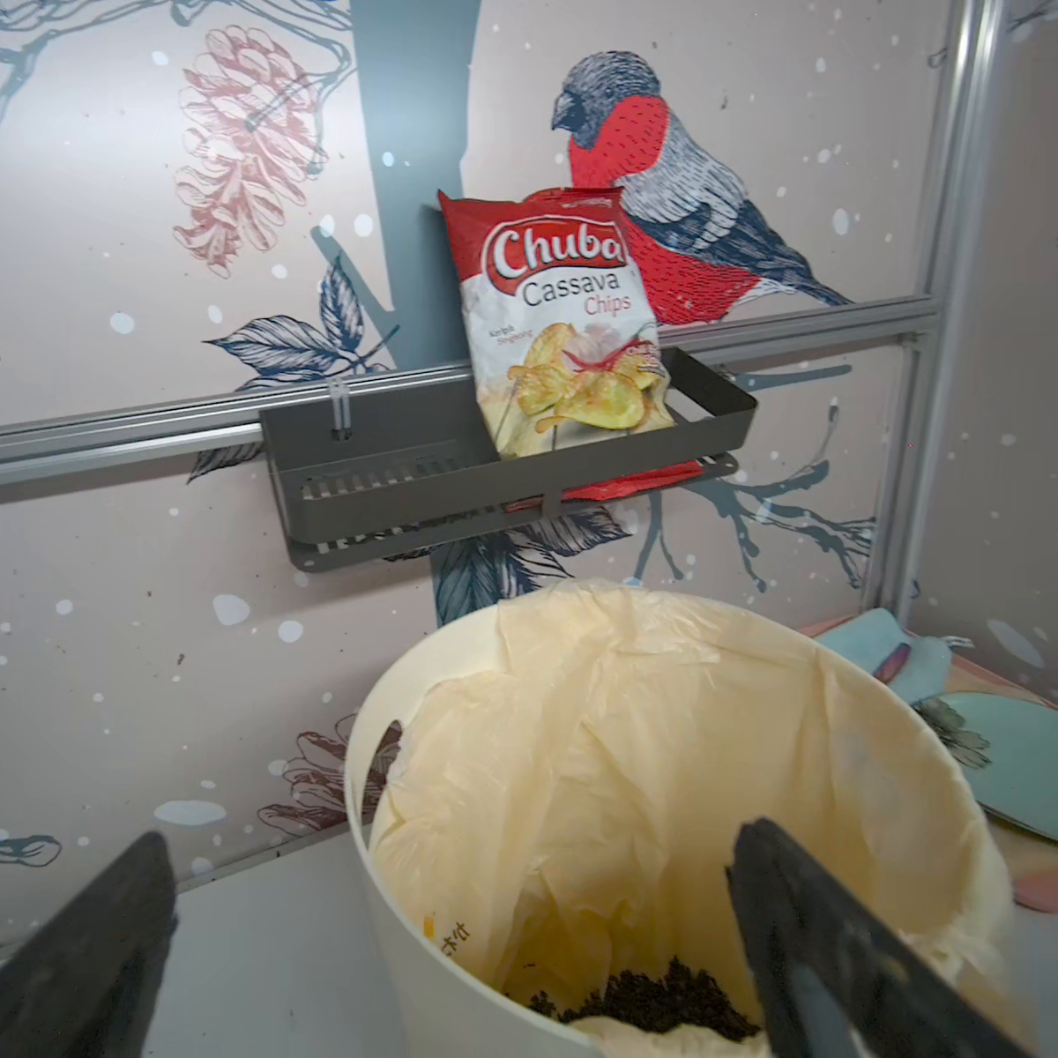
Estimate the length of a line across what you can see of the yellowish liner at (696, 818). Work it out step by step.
True size ≈ 25.7 cm
Opposite edges: (673, 978), (727, 607)
Apparent size = √((727 − 673)² + (978 − 607)²) = 375 px
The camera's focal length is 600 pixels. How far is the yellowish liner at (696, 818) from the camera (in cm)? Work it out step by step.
Depth = focal length × true size ÷ apparent size = 600 × 25.7 ÷ 375 = 41.1 cm
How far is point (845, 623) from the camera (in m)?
0.81
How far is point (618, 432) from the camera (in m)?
0.47
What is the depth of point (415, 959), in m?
0.20
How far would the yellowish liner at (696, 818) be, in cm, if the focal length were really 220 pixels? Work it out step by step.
Depth = focal length × true size ÷ apparent size = 220 × 25.7 ÷ 375 = 15.1 cm
